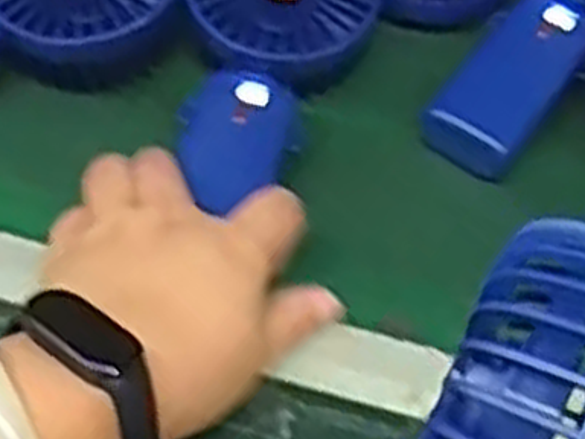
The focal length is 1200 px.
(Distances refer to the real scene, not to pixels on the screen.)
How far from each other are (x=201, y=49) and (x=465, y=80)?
0.122 m

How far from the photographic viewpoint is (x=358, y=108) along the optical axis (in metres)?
0.588

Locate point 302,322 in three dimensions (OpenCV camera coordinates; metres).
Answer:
(0.004, 0.040, 0.469)

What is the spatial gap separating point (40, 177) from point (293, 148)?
5.49 inches

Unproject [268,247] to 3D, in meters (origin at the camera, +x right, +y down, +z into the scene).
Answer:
(-0.009, 0.011, 0.452)

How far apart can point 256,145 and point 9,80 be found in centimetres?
12.4

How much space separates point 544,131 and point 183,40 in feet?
0.565

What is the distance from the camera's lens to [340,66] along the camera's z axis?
1.750ft

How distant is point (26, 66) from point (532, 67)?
0.741 ft

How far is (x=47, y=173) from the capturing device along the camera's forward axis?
0.577 metres

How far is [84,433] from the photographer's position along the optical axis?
367 millimetres

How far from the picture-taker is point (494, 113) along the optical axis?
0.525 meters

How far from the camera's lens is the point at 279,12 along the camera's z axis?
1.755 ft

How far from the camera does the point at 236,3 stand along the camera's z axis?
1.747ft

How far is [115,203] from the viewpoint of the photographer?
452 millimetres

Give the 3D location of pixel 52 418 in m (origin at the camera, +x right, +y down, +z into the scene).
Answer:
(-0.072, 0.059, 0.362)

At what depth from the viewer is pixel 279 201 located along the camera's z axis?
0.469 meters
